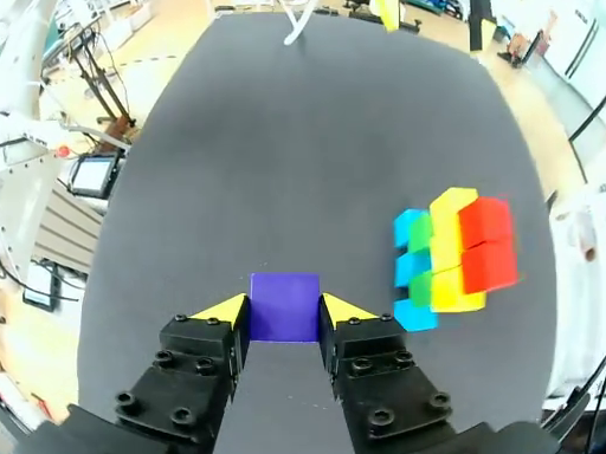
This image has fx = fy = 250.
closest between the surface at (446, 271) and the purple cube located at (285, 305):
The purple cube located at (285, 305).
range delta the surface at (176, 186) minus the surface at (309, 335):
6 inches.
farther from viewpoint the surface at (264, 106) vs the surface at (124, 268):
The surface at (264, 106).
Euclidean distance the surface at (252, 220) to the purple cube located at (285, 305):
6 inches.
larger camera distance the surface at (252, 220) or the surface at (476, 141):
The surface at (476, 141).
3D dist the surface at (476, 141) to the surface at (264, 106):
13 inches.
